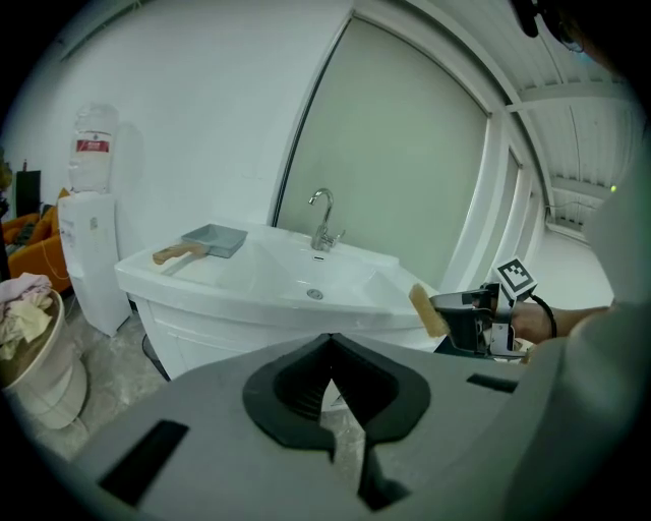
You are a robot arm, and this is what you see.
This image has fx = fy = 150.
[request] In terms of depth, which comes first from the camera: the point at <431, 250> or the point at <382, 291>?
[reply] the point at <382, 291>
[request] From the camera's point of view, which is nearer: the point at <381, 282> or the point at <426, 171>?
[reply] the point at <381, 282>
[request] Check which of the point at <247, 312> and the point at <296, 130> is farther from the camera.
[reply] the point at <296, 130>
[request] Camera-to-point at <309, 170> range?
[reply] 772 millimetres
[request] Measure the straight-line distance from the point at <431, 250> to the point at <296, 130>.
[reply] 1297 millimetres
